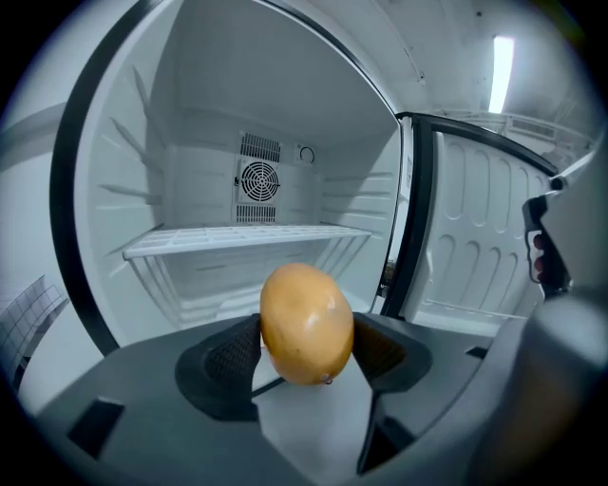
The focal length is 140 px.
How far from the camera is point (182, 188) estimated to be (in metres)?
0.192

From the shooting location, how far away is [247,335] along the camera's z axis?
2.60 inches

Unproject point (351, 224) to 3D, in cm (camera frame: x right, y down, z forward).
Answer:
(10.7, -4.4, 32.6)

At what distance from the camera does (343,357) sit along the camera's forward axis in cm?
6.6

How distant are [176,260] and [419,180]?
46.5 centimetres

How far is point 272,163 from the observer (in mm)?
285

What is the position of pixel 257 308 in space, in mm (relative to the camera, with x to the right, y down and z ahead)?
(-90, 125, 250)

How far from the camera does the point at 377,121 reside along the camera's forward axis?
0.682 feet

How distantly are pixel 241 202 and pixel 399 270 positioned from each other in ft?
1.123

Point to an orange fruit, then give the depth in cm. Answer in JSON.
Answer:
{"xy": [306, 324], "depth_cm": 6.7}

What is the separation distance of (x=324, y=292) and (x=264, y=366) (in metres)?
0.176

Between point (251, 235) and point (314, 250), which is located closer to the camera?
point (251, 235)

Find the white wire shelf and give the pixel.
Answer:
(242, 240)

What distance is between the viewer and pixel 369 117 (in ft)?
0.667

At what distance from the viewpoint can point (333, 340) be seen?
66 mm

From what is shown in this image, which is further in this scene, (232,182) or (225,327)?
(232,182)

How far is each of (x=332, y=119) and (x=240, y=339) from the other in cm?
34.7

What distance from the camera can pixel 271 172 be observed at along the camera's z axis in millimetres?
288

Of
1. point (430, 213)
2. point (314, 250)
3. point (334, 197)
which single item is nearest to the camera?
point (430, 213)
